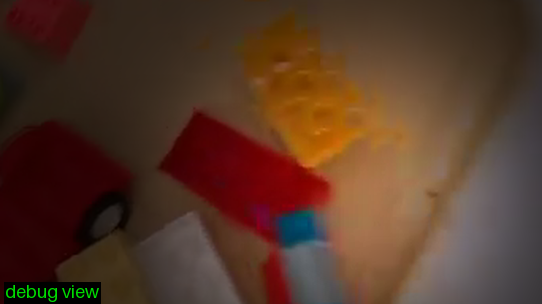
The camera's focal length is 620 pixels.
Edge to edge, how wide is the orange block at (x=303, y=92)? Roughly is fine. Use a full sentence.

For the orange block at (x=303, y=92), the width is 4 centimeters.

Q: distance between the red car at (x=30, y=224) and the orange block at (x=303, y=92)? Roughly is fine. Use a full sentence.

The Euclidean distance from the red car at (x=30, y=224) to the orange block at (x=303, y=92) measures 13 centimeters.

